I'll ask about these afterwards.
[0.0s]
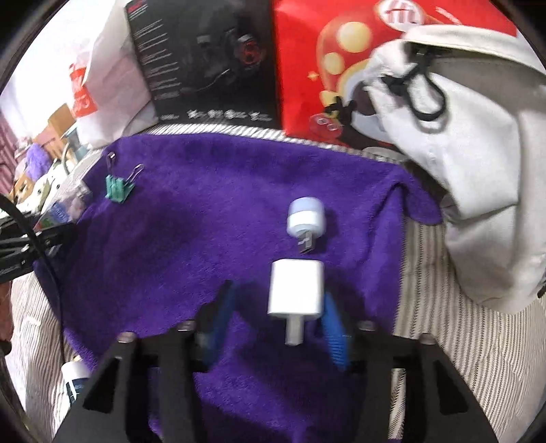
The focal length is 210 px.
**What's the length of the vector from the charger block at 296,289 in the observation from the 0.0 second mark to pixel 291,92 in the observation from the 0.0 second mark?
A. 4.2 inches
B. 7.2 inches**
B. 7.2 inches

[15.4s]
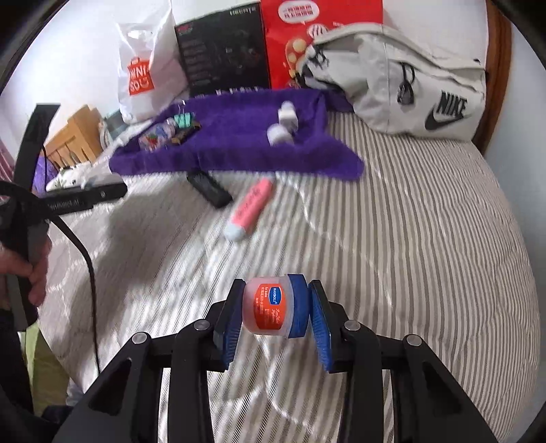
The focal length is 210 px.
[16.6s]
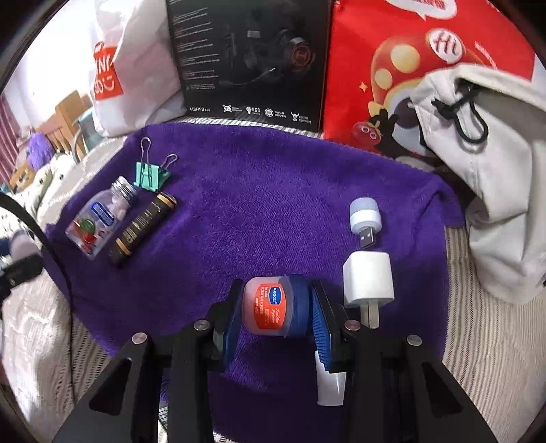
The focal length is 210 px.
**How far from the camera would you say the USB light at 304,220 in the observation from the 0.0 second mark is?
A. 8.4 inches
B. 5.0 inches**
B. 5.0 inches

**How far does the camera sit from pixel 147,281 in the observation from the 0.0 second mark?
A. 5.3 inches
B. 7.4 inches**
A. 5.3 inches

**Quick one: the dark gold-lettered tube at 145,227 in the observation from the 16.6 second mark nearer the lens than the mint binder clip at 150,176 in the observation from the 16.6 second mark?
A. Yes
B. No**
A. Yes

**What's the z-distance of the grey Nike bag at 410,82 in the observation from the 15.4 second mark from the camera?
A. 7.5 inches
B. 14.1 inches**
A. 7.5 inches

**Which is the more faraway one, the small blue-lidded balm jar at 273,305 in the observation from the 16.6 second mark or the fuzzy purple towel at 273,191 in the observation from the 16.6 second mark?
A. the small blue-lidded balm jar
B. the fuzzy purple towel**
B. the fuzzy purple towel

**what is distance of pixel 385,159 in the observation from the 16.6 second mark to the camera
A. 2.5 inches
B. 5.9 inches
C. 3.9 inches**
B. 5.9 inches

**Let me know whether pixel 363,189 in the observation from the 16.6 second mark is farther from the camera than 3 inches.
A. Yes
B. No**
A. Yes

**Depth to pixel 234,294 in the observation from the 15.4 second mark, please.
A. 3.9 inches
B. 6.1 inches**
A. 3.9 inches

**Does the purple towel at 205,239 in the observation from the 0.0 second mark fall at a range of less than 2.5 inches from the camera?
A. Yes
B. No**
B. No

